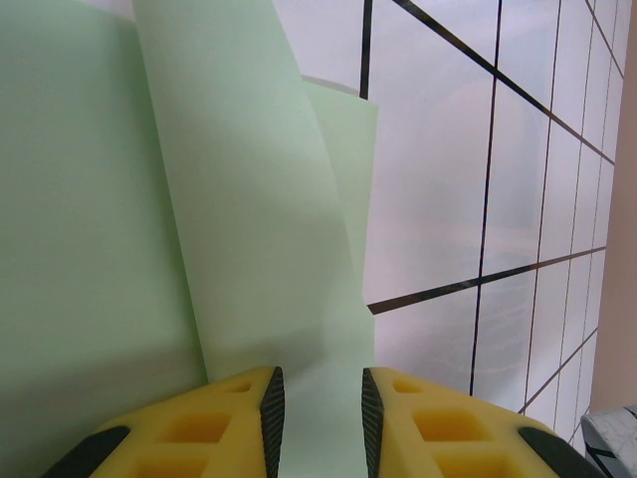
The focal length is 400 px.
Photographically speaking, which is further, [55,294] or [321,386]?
[321,386]

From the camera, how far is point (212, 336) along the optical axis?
0.084 meters

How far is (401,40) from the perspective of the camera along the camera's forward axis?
0.128m

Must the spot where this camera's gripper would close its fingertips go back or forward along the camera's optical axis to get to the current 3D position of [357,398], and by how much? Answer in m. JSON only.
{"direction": "forward", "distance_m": 0.033}

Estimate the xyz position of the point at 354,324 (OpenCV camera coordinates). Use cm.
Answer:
(1.2, 2.5, 12.1)

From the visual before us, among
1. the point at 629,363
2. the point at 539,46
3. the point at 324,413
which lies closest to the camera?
the point at 324,413

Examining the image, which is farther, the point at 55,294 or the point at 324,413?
the point at 324,413

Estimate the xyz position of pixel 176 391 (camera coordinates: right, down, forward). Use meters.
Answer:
(-0.029, 0.031, 0.081)

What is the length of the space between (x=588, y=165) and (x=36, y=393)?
432 millimetres

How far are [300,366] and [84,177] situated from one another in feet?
0.226

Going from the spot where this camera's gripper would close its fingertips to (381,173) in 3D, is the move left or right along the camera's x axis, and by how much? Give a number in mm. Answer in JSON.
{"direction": "right", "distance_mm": 19}

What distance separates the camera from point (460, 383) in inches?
7.40

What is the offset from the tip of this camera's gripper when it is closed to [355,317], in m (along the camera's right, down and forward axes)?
(0.011, -0.011, 0.027)

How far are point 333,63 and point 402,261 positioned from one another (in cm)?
7.0

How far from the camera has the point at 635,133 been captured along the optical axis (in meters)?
0.508

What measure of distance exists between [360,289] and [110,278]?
7.3 centimetres

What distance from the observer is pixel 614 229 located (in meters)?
0.516

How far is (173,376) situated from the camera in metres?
0.080

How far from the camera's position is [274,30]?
9.0cm

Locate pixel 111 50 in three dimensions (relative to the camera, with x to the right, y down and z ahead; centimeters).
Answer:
(-3.5, -3.3, 6.7)

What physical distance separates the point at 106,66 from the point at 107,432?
2.37 inches

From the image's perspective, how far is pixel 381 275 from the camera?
0.431 feet

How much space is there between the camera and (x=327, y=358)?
11.4 cm

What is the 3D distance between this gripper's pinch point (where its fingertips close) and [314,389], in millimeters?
19

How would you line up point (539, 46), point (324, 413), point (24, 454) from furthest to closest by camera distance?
point (539, 46)
point (324, 413)
point (24, 454)

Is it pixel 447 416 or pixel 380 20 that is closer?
pixel 447 416

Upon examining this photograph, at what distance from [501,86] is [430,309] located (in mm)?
118
